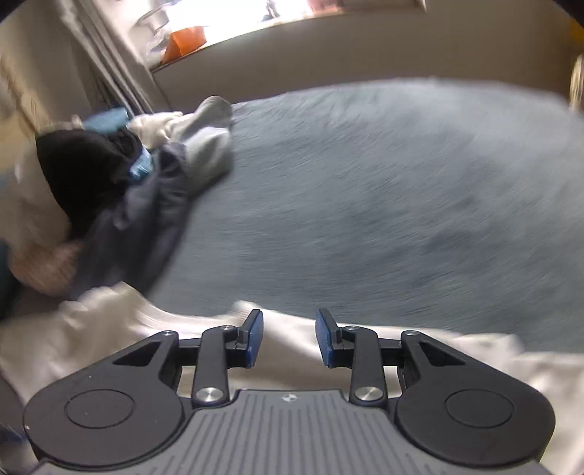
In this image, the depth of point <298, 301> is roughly 9 inches.
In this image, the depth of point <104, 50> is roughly 33 inches.
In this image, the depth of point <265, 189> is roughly 13 inches.
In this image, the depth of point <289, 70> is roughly 41 inches.
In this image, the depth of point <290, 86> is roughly 43 inches.
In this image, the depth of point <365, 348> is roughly 3 inches.
